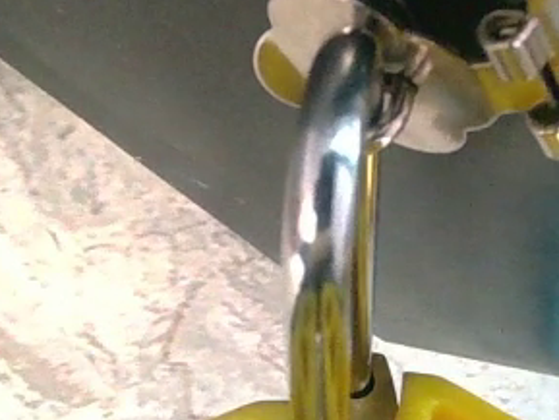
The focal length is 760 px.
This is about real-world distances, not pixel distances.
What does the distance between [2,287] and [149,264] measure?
1.23 inches

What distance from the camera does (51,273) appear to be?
5.37 inches

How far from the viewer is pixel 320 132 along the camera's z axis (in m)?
0.064

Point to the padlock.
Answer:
(331,208)

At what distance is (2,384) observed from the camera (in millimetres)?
134

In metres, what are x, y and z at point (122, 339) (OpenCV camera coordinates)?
(-0.031, 0.025, 0.152)

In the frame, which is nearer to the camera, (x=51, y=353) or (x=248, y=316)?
(x=51, y=353)

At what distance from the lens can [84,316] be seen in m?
0.144

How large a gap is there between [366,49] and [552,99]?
2.2 centimetres

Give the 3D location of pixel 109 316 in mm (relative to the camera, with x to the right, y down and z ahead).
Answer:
(-32, 20, 148)

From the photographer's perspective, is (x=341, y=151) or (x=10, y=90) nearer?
(x=341, y=151)

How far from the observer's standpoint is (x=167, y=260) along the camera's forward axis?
156 mm

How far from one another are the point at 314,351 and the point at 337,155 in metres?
0.017

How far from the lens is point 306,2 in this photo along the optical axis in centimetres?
7.2

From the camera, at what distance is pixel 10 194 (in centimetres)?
12.7

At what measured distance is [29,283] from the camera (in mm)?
133

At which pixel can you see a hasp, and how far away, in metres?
(469, 62), 0.077 metres

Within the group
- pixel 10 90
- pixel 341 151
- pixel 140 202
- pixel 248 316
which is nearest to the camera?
pixel 341 151
